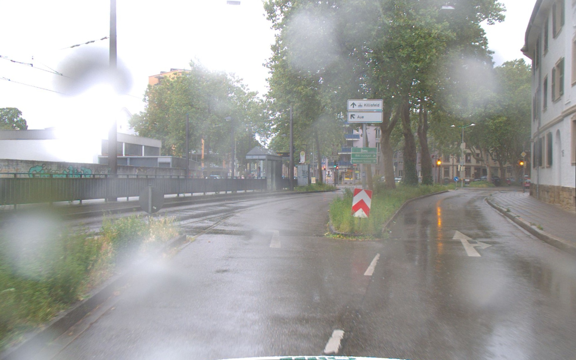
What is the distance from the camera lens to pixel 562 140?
71.3 ft

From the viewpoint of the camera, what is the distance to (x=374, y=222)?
13542 mm

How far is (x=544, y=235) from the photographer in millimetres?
12663

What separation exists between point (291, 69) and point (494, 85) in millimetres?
64201

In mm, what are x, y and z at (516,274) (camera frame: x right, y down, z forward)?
(3662, 1515, 7927)

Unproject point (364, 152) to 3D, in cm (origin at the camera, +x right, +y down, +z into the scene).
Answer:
(279, -91, 1889)

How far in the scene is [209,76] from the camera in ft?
216

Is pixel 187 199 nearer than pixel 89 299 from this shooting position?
No

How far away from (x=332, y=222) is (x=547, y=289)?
7150 millimetres

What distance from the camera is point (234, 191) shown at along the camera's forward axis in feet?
98.3

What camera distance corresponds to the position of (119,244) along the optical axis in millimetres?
8798

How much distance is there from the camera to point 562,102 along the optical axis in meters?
21.8

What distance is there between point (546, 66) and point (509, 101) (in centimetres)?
5096

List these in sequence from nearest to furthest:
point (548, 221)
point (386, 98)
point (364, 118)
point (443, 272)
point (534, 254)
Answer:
point (534, 254) → point (443, 272) → point (548, 221) → point (364, 118) → point (386, 98)

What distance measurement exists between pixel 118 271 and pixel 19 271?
2.36 meters

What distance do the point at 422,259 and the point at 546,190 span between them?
631 inches

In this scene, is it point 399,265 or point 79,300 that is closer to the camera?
point 79,300

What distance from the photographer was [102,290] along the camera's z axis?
5789 mm

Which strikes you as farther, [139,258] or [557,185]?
[557,185]

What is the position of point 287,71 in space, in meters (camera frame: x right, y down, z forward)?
(-0.23, -4.73, 22.74)

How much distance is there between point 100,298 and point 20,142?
1694 inches

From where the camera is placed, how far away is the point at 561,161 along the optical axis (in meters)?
23.0

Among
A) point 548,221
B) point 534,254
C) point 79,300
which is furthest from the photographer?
point 548,221
